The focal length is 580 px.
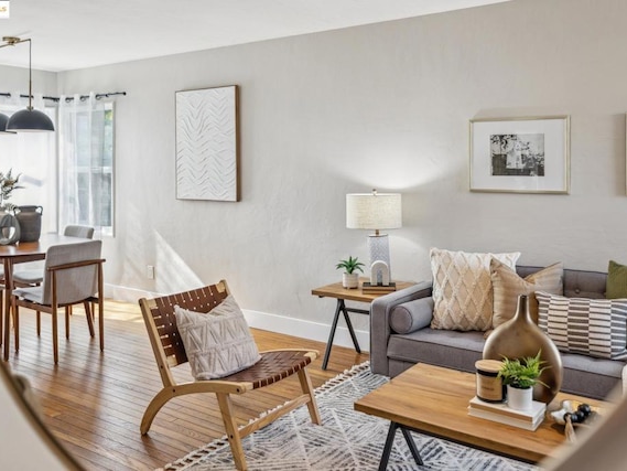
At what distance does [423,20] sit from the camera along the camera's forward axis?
8.55 ft

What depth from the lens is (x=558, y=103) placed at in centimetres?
209

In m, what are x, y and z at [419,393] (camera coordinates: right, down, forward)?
(0.28, 0.42, 1.55)

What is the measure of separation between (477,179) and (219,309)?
125cm

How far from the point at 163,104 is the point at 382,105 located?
60.8 inches

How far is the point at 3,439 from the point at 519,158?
257 cm

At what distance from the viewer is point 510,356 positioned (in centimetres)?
111

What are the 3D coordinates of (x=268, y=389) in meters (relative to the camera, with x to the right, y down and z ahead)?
(-0.18, 0.61, 2.31)

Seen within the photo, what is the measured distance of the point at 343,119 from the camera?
9.57ft

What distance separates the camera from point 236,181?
3.32m

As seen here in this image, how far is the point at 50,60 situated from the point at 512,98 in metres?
2.67

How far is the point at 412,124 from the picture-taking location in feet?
8.85

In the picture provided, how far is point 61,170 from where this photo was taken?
12.9 ft

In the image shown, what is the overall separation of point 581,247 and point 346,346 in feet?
4.01

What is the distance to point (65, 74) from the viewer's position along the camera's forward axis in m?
3.92

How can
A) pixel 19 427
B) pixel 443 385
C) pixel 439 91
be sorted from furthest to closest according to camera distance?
pixel 439 91, pixel 443 385, pixel 19 427

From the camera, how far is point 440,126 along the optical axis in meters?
2.61

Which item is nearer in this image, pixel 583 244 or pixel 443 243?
pixel 583 244

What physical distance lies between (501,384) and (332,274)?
1753 millimetres

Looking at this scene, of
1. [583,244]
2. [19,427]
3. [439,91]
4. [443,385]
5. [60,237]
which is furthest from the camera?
[60,237]

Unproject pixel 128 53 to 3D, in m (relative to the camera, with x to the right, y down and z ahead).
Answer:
(-1.11, -1.09, 3.48)

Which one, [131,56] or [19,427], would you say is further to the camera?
[131,56]

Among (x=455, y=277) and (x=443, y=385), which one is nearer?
(x=443, y=385)
